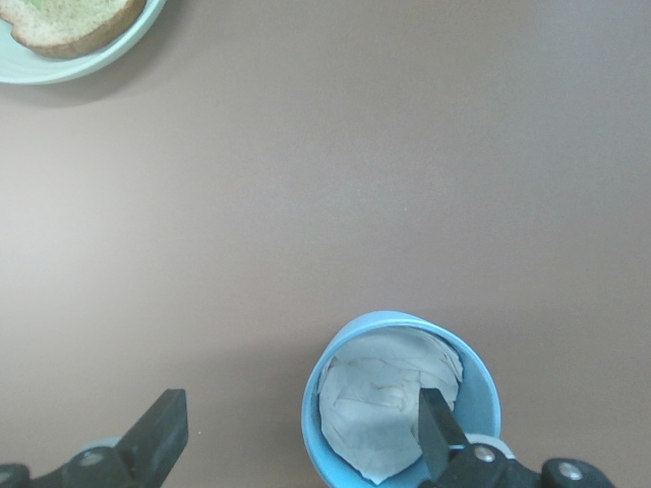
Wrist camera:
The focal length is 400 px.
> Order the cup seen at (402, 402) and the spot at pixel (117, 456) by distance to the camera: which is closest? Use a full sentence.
Of the cup seen at (402, 402) and the spot at pixel (117, 456), nearest the camera position is the spot at pixel (117, 456).
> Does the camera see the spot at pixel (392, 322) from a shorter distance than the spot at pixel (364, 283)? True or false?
true
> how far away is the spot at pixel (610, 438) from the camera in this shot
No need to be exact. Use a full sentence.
As far as I can tell, the spot at pixel (610, 438) is 25 cm from the camera.
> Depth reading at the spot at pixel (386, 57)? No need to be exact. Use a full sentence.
From the lens, the spot at pixel (386, 57) is about 26 cm away.
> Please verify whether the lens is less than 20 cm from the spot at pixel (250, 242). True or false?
false
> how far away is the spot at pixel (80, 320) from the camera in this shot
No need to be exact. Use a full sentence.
In this image, the depth of the spot at pixel (80, 320) is roughly 27 cm.
